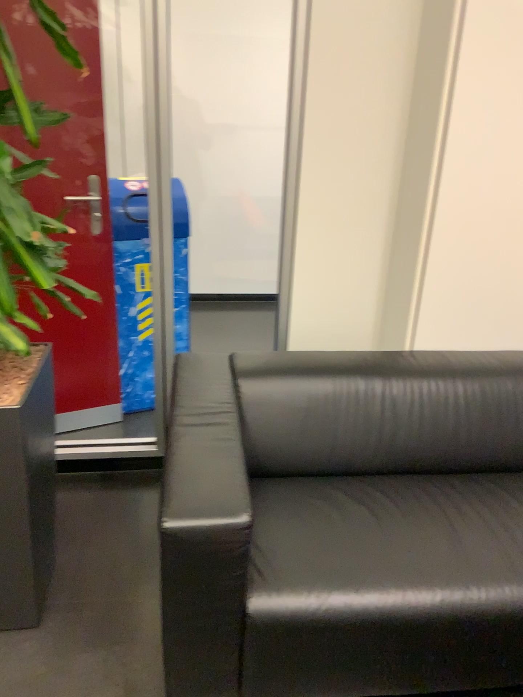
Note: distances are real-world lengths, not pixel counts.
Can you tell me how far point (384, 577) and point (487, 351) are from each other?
0.97 metres

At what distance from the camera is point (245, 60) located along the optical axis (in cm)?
383

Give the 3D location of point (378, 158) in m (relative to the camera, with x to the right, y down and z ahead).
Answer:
(0.41, -0.64, 2.02)

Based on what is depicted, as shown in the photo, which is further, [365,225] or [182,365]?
[365,225]

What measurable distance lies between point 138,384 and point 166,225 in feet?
3.03

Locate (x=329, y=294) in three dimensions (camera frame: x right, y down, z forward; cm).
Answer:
(26, -17, 216)

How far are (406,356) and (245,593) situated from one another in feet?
3.12

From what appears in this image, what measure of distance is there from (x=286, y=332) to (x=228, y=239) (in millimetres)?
2220

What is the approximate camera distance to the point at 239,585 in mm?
1235

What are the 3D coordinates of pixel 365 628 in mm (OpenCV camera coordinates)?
(235, 647, 1305)

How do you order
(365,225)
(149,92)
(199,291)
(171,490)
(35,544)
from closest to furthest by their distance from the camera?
(171,490) → (35,544) → (149,92) → (365,225) → (199,291)

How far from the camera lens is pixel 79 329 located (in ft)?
8.28

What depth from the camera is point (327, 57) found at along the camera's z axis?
6.10ft

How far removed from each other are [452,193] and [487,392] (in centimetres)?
63

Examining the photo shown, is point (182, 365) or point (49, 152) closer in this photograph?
point (182, 365)

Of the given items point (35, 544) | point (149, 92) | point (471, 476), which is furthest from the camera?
point (149, 92)

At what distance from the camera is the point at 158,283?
6.86 ft

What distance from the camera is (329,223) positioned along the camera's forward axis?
2.06 m

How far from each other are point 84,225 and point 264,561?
4.87ft

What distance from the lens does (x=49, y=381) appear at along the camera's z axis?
152cm

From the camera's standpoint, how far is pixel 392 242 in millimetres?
2053

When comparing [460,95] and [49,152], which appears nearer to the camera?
[460,95]

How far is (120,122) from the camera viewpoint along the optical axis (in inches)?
149
